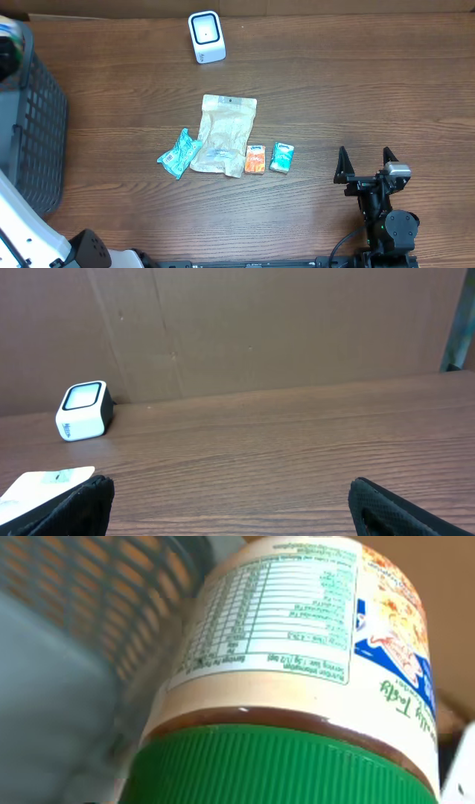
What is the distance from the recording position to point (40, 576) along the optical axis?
420 millimetres

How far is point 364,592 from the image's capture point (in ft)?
0.347

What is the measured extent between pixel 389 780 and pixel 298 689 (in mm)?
23

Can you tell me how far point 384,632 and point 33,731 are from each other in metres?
0.422

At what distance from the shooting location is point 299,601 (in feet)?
0.331

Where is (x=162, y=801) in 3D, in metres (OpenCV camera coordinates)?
(-0.013, 0.023, 0.079)

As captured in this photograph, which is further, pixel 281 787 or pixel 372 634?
pixel 372 634

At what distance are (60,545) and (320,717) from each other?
1.111 feet

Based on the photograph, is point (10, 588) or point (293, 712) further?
point (10, 588)

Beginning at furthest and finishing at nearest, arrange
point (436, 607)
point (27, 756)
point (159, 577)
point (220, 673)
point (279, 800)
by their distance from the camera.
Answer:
1. point (436, 607)
2. point (27, 756)
3. point (159, 577)
4. point (220, 673)
5. point (279, 800)

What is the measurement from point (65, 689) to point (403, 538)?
1.313 feet

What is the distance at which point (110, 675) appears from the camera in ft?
1.567

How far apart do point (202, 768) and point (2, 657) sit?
17.69 inches

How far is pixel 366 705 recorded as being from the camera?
8.7 cm

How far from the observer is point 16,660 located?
0.468m

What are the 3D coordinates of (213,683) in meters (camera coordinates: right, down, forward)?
(-0.005, 0.003, 0.093)

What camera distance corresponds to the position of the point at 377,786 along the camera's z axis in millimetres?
78

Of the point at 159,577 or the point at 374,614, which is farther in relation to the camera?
the point at 159,577

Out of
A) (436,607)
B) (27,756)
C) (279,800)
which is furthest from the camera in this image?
(436,607)

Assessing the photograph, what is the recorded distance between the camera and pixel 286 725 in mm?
84

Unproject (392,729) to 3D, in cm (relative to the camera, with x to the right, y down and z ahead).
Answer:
(3.0, 1.1, 8.7)

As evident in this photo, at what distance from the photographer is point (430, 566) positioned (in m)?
0.515

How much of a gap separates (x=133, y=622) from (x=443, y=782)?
408mm
